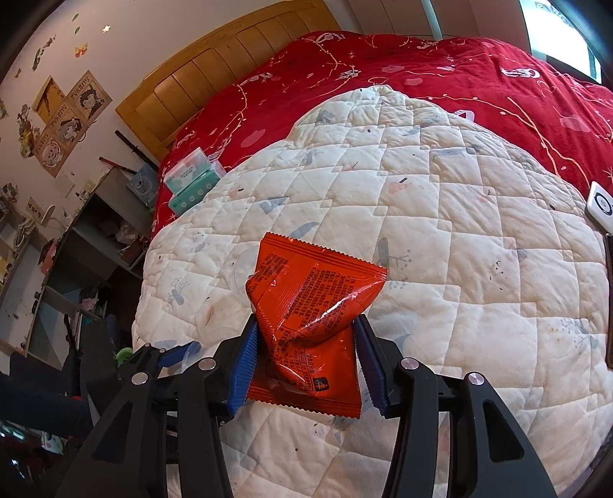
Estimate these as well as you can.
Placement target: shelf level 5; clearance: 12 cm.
Question: how far behind the orange snack wrapper @ column 310, row 307, depth-wise, is the quilt @ column 459, row 230 (m)?
Answer: Roughly 0.092 m.

Question: Out of the point at column 122, row 315 and the point at column 254, row 223, which one is the farther away?
Answer: I think the point at column 122, row 315.

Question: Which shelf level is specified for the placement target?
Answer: The placement target is shelf level 5.

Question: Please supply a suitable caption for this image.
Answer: A gripper holds a shiny wrapper over a quilted bed.

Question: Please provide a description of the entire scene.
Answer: A black gripper with blue on the inner faces of its fingers holds a shiny orange-red wrapper above a bed. The bed has a white quilted cover and a red patterned blanket, with a wooden headboard behind them. Grey shelving and wall decorations are visible on the left.

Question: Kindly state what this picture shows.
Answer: The picture shows a black gripper holding an orange-red wrapper over a bed with white quilted and red patterned bedding.

Question: If I'm looking through this camera, how far away is the point at column 397, row 168 (m)?
Answer: 0.297 m.

